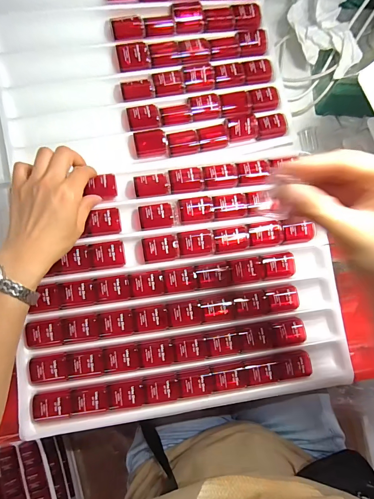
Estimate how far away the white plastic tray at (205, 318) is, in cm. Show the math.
Edges: (18, 358), (346, 301)
Physical size ≈ 40.8 cm
Size in pixels = √((346 − 18)² + (358 − 301)²) = 333 px
Focal length ≈ 290 px
Distance = focal length × physical size / size in pixels = 290 × 40.8 / 333 = 35.5 cm
